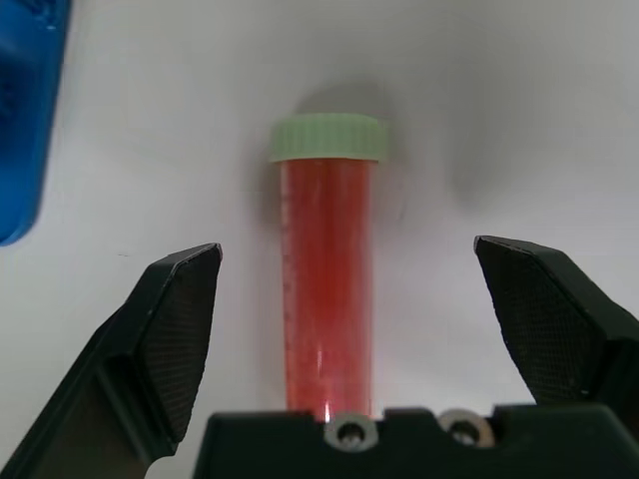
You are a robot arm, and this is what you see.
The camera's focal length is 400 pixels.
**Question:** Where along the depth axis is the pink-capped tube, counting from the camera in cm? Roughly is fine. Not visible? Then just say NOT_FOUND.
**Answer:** NOT_FOUND

**Question:** Locate the red tube with one point. Not visible? Then just say NOT_FOUND.
**Answer:** [325, 290]

**Question:** distance camera point [514, 152]
(Unit: cm) Roughly is fine.
**Answer:** 12 cm.

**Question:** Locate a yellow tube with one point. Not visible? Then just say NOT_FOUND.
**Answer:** NOT_FOUND

